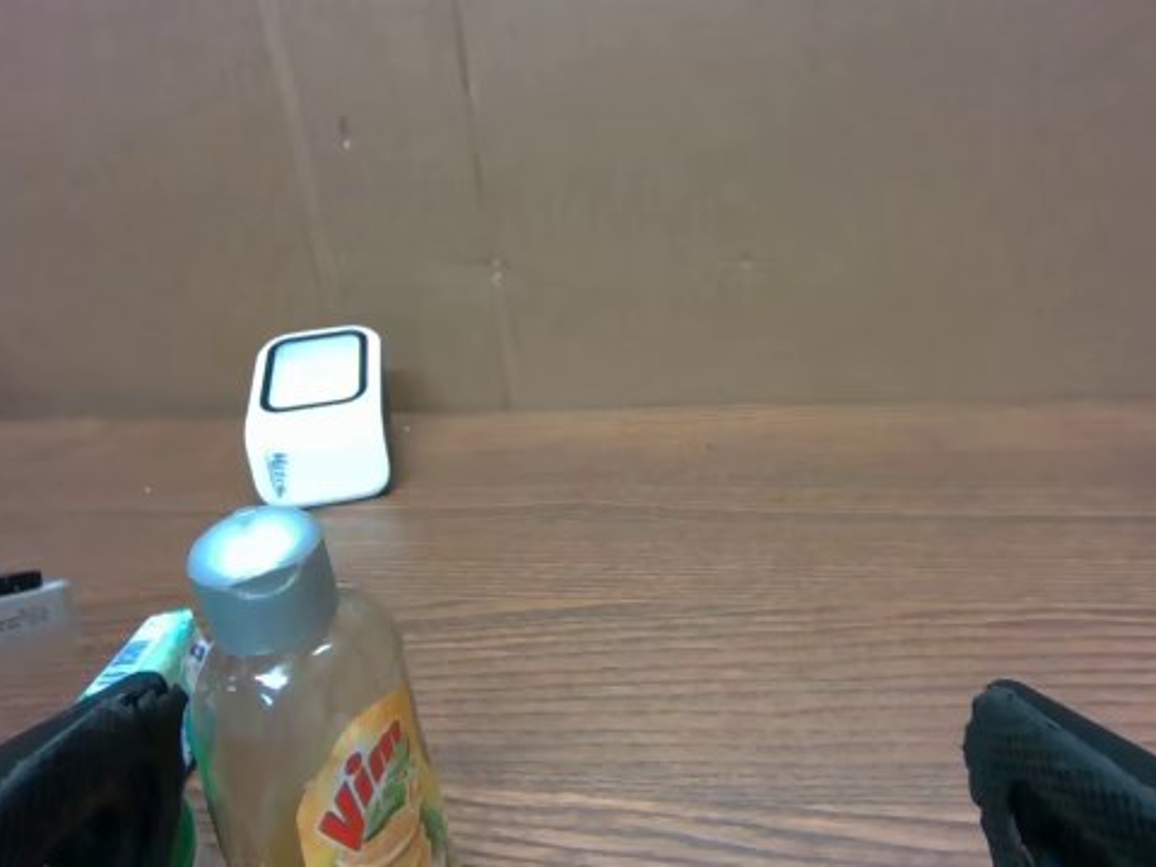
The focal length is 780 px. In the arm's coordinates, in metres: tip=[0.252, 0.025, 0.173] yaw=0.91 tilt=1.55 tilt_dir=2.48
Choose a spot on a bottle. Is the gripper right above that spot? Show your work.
Bottle: pixel (309, 745)
Where the gripper would land: below the picture
Offset right in the picture ≈ -0.076 m
Offset up in the picture ≈ 0.067 m
Picture right, in the arm's axes = (cos(yaw), sin(yaw)) = (cos(0.91), sin(0.91)) = (0.614, 0.790)
Picture up, in the arm's axes = (-sin(yaw), cos(yaw)) = (-0.790, 0.614)
Move = offset right * picture right + offset up * picture up = -0.076 * (0.614, 0.790) + 0.067 * (-0.790, 0.614) = (-0.100, -0.019) m
Target = tip + move = (0.252, 0.025) + (-0.100, -0.019) = (0.152, 0.006) m
Length of the move = sqrt((-0.100)^2 + (-0.019)^2) = 0.102 m
Lined up (within 0.02 m)? 0.102 >= 0.02, so no
